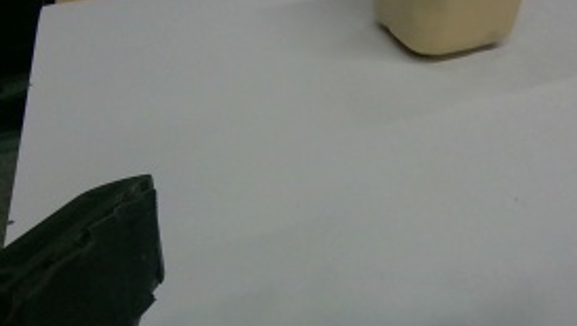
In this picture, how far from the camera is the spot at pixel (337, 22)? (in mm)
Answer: roughly 355 millimetres
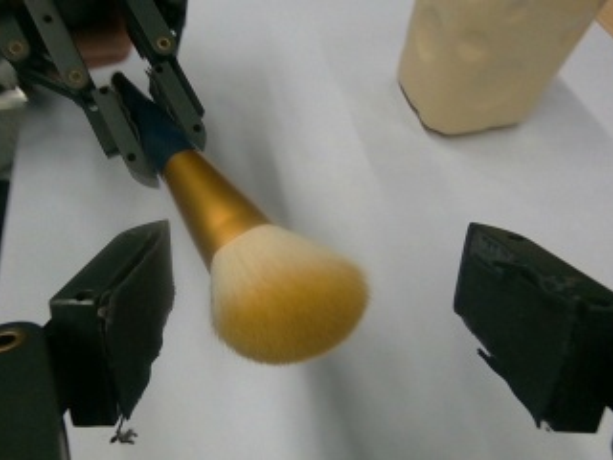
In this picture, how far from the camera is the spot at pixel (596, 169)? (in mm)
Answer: roughly 301 millimetres
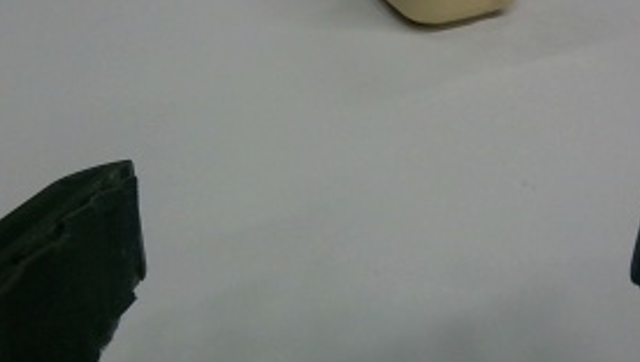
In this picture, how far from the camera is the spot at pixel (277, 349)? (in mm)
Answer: roughly 170 millimetres
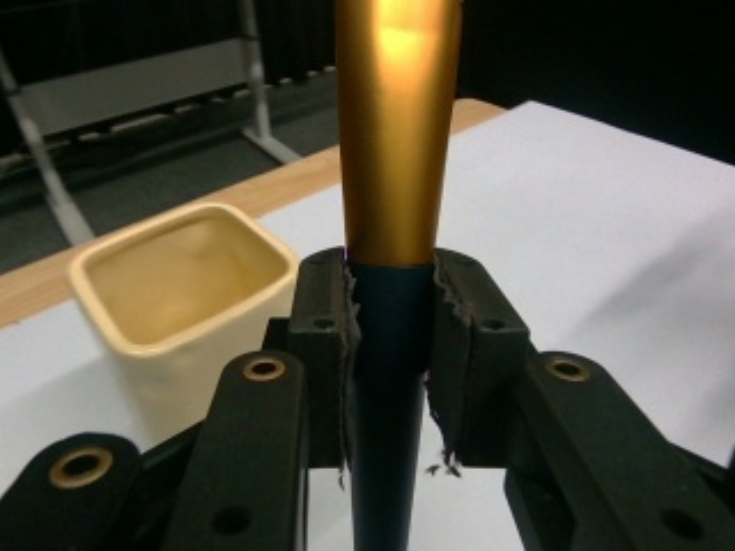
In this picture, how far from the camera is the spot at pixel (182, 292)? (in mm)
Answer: roughly 257 millimetres
